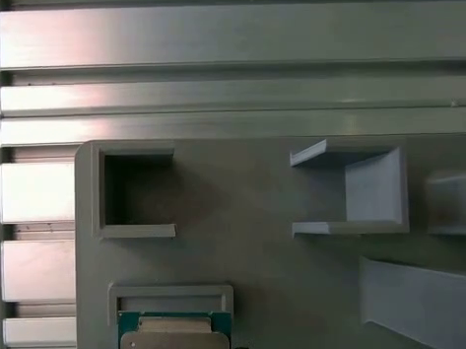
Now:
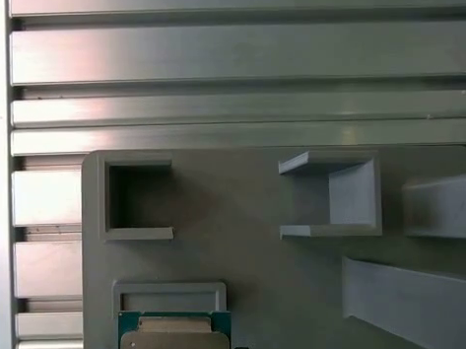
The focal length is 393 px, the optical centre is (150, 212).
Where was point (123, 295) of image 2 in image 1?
[120, 298]
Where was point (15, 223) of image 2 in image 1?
[3, 220]
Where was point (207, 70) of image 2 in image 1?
[212, 53]
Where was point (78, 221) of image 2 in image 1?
[71, 218]
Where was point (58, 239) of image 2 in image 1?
[50, 237]
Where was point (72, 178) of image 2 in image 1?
[65, 171]
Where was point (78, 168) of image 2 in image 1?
[71, 160]
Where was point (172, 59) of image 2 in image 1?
[174, 42]
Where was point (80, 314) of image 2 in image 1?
[73, 318]
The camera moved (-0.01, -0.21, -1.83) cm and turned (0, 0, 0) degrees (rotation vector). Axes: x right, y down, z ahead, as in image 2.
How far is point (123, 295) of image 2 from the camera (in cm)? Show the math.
Match in image 1: (120, 298)
Lens distortion: small
Without the rotation = (120, 298) rotated by (0, 0, 0) degrees = (120, 298)
Shift in x = 120 - 123 = -3 px, too small to triangulate
Depth by eye: about 20.1 cm
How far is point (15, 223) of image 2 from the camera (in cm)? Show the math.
Match in image 1: (3, 220)
Lens distortion: small
Without the rotation = (3, 220) rotated by (0, 0, 0) degrees = (3, 220)
Shift in x = 3 - 15 = -12 px
Pixels from centre = 3 - 150 = -147 px
Depth = (focal length * move right - pixels from centre * move ahead) / shift = (393 * (-0.01) - (-147) * (-1.83)) / (-12) = (-3.93 - 269.01) / (-12) = -272.94 / (-12) = 22.7 cm
